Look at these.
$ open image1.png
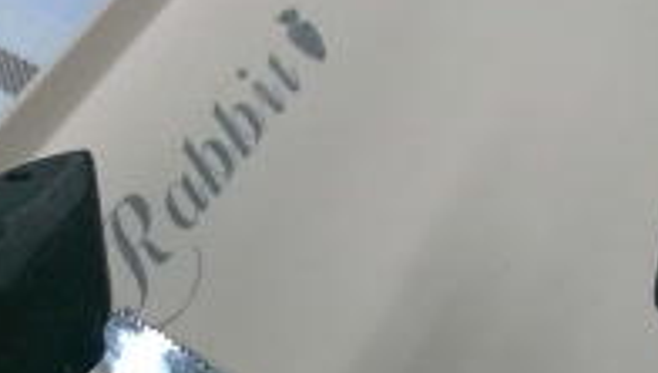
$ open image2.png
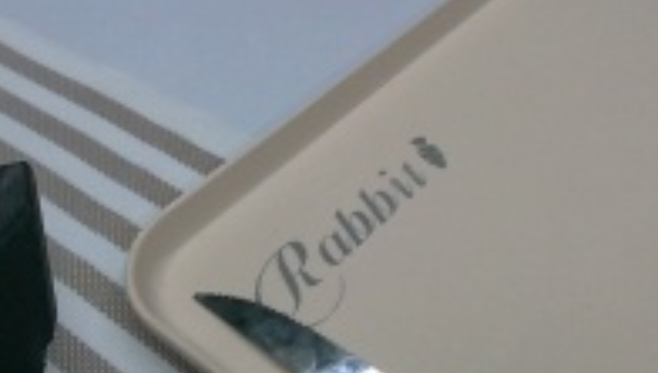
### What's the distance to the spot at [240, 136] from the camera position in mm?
298 millimeters

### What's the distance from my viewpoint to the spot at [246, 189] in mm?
267 millimeters

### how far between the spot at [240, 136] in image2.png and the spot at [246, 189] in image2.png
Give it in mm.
39 millimeters

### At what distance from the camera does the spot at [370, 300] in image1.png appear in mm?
178 millimeters

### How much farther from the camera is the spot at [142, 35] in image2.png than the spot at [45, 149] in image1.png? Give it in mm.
165 millimeters

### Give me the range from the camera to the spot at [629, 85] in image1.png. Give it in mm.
201 millimeters

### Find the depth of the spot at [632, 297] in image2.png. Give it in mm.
225 millimeters

